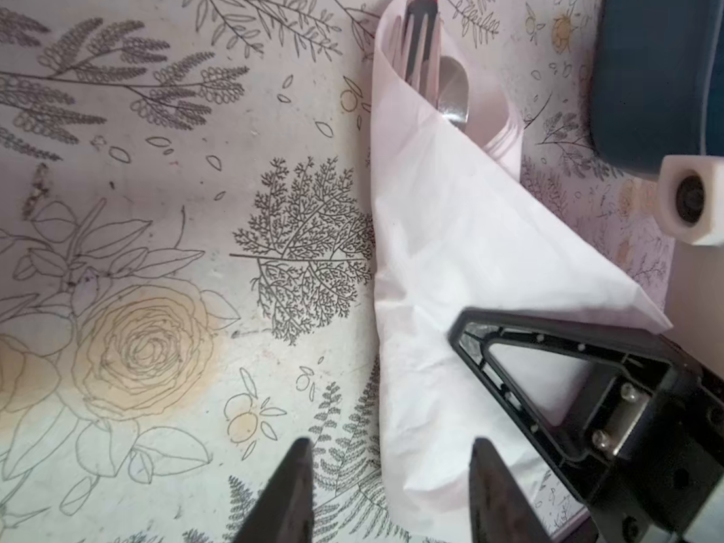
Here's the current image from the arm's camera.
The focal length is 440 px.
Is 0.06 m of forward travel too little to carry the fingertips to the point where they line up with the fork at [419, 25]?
Yes.
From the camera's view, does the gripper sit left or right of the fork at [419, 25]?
left
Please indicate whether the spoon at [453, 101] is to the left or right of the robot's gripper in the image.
right
